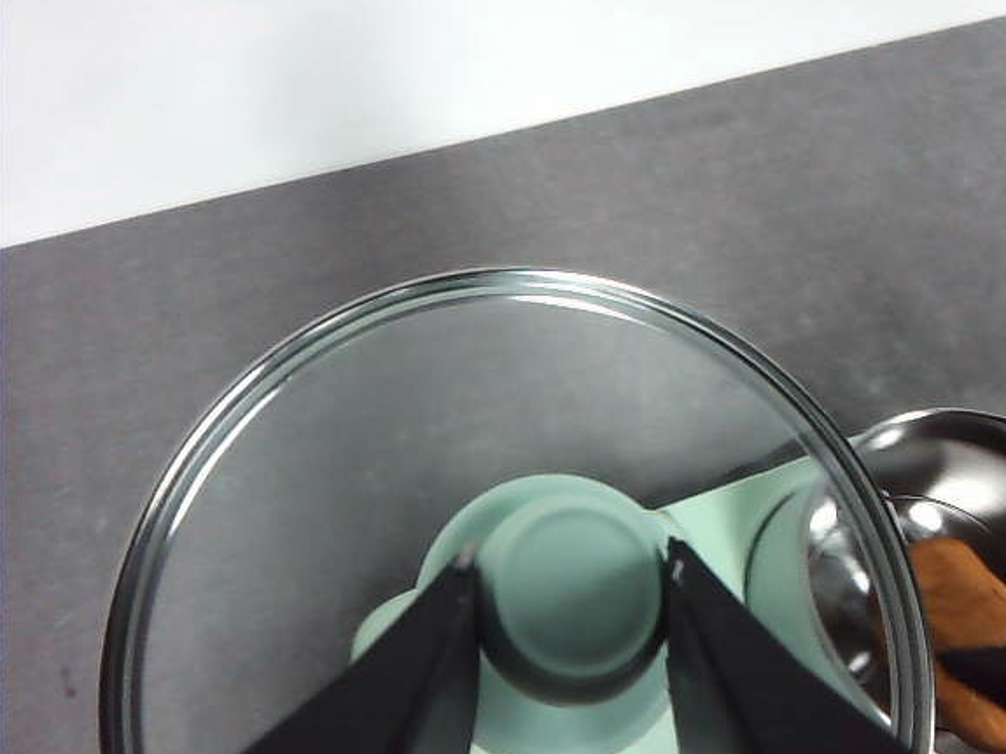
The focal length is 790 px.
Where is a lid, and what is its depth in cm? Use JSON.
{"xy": [380, 445], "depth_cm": 45.1}
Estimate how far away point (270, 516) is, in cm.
45.3
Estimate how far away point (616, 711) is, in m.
0.121
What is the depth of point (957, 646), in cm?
33.2
